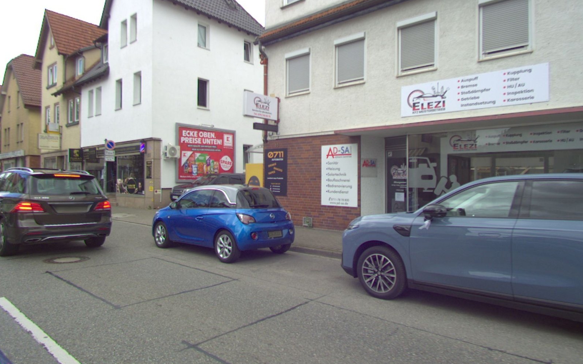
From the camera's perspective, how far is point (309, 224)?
10.7 metres

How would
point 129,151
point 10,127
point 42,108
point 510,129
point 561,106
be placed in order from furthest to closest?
1. point 10,127
2. point 42,108
3. point 129,151
4. point 510,129
5. point 561,106

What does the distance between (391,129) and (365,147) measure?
1084mm

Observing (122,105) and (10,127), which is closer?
(122,105)

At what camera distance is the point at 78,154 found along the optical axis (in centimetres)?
2169

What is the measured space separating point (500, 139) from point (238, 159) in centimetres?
1484

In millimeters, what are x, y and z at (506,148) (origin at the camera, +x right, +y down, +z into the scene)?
(4508, -692, 7791)

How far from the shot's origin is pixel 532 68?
24.6 feet

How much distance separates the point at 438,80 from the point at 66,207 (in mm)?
8236

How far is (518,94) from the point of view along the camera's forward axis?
756 centimetres

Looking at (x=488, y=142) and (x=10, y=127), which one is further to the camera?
(x=10, y=127)

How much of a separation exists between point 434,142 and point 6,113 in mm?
38753

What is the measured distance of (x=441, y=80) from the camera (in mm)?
8591

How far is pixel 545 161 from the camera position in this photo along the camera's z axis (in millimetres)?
15099

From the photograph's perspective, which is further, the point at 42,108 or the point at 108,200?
the point at 42,108

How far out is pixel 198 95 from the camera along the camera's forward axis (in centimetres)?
1886

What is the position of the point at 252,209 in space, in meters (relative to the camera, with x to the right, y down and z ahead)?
(-0.74, 0.52, 6.96)

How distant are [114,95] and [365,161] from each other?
49.1 ft

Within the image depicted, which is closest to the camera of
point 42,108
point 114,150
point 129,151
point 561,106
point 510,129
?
point 561,106

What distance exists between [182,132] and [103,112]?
5.71m

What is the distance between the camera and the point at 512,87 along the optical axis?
7.65 m

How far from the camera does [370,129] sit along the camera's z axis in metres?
9.05

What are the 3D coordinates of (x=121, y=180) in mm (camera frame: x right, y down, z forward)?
(-8460, -55, 18000)
